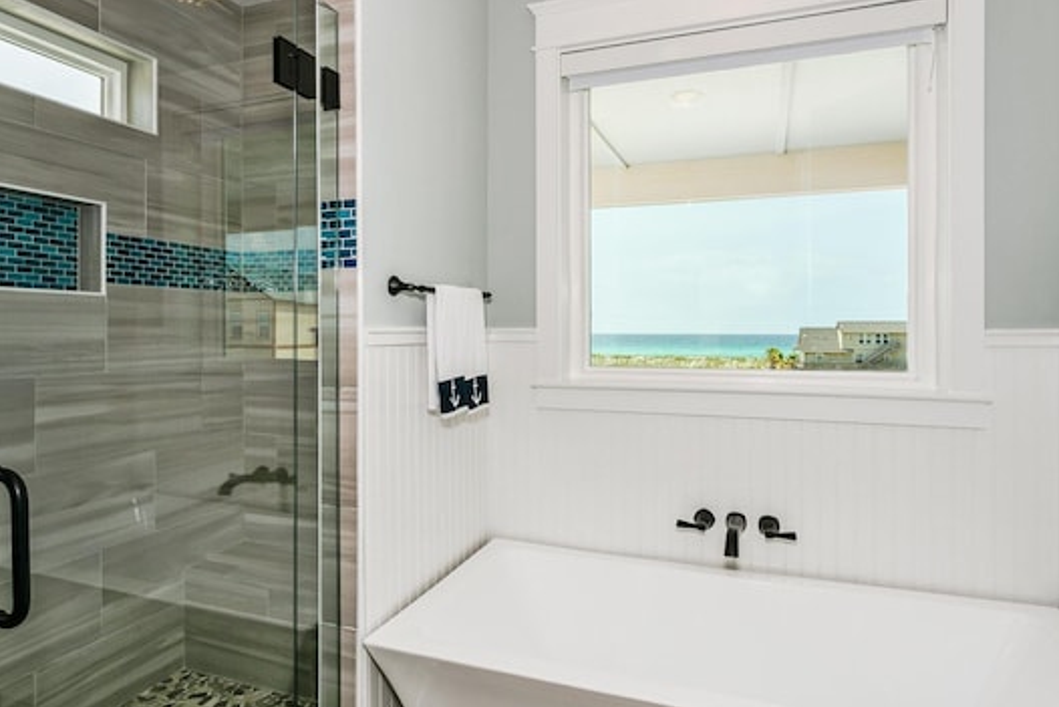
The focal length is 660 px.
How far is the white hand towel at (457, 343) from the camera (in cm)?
202.3
